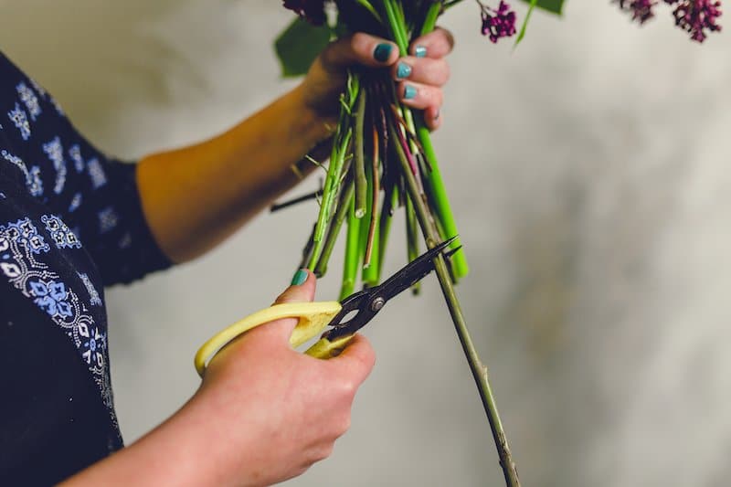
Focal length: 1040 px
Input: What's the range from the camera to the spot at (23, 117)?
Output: 0.754 metres
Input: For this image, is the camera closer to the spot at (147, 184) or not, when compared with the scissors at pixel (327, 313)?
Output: No
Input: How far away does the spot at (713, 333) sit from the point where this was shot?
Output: 0.924 metres
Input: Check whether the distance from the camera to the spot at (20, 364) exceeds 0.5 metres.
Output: Yes
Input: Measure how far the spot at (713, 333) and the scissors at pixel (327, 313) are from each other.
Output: 0.454 metres
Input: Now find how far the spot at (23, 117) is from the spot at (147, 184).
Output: 0.136 metres
